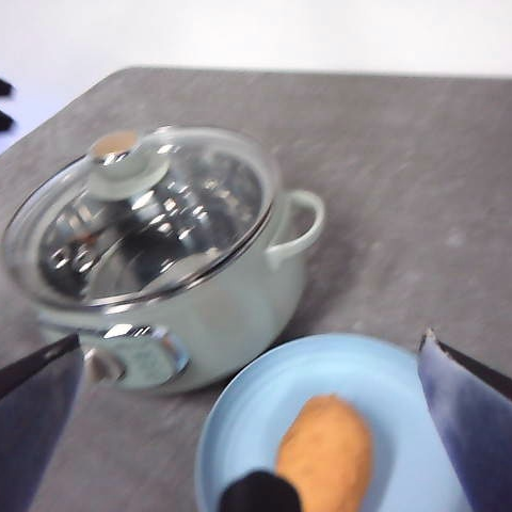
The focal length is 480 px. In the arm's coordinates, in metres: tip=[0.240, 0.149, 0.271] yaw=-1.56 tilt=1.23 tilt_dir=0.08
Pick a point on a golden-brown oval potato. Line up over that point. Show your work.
Golden-brown oval potato: at (325, 447)
Where the gripper would land: below the picture
Gap right in the picture ≈ 0.014 m
Gap up in the picture ≈ 0.070 m
Picture right, in the arm's axes = (cos(yaw), sin(yaw)) = (cos(-1.56), sin(-1.56)) = (0.011, -1.000)
Picture up, in the arm's axes = (-sin(yaw), cos(yaw)) = (1.000, 0.011)
Move = gap right * picture right + gap up * picture up = 0.014 * (0.011, -1.000) + 0.070 * (1.000, 0.011) = (0.070, -0.013) m
New position = tip + move = (0.240, 0.149) + (0.070, -0.013) = (0.310, 0.136) m
Distance to move = sqrt(0.070^2 + (-0.013)^2) = 0.071 m
Lined up already (within 0.02 m)? 0.071 >= 0.02, so no
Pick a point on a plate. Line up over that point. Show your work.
Plate: at (370, 372)
Where the gripper would land: below the picture
Gap right in the picture ≈ 0.057 m
Gap up in the picture ≈ 0.153 m
Picture right, in the arm's axes = (cos(yaw), sin(yaw)) = (cos(-1.56), sin(-1.56)) = (0.011, -1.000)
Picture up, in the arm's axes = (-sin(yaw), cos(yaw)) = (1.000, 0.011)
Move = gap right * picture right + gap up * picture up = 0.057 * (0.011, -1.000) + 0.153 * (1.000, 0.011) = (0.154, -0.055) m
New position = tip + move = (0.240, 0.149) + (0.154, -0.055) = (0.394, 0.094) m
Distance to move = sqrt(0.154^2 + (-0.055)^2) = 0.164 m
Lined up already (within 0.02 m)? 0.164 >= 0.02, so no
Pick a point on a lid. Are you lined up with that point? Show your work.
Lid: at (133, 221)
Where the gripper would land: below the picture
Gap right in the picture ≈ -0.158 m
Gap up in the picture ≈ 0.321 m
Picture right, in the arm's axes = (cos(yaw), sin(yaw)) = (cos(-1.56), sin(-1.56)) = (0.011, -1.000)
Picture up, in the arm's axes = (-sin(yaw), cos(yaw)) = (1.000, 0.011)
Move = gap right * picture right + gap up * picture up = -0.158 * (0.011, -1.000) + 0.321 * (1.000, 0.011) = (0.319, 0.162) m
New position = tip + move = (0.240, 0.149) + (0.319, 0.162) = (0.559, 0.311) m
Distance to move = sqrt(0.319^2 + 0.162^2) = 0.358 m
Lined up (within 0.02 m)? 0.358 >= 0.02, so no
